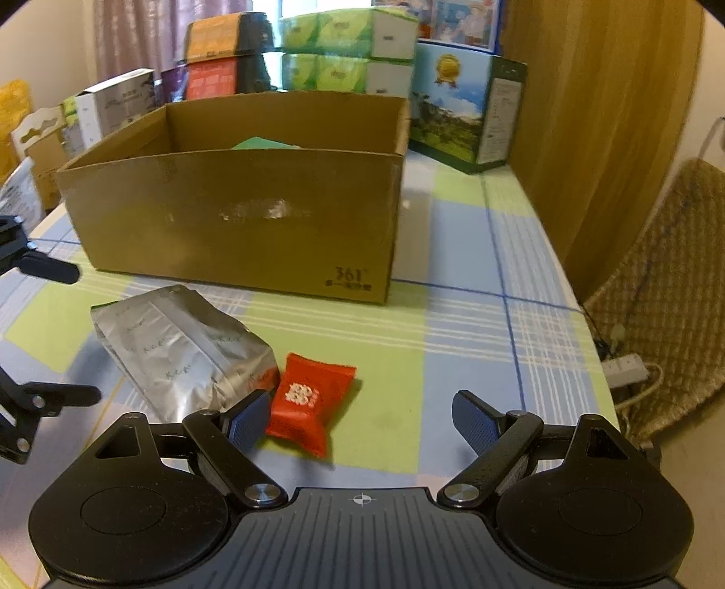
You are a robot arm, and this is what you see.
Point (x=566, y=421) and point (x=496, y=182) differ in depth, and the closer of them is point (x=566, y=421).
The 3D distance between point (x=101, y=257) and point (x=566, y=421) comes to 46.1 centimetres.
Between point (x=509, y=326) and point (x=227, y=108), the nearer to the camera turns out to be point (x=509, y=326).
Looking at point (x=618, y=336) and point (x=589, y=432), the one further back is point (x=618, y=336).
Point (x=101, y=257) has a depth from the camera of 28.3 centimetres.
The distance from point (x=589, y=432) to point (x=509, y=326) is 21.7 centimetres.
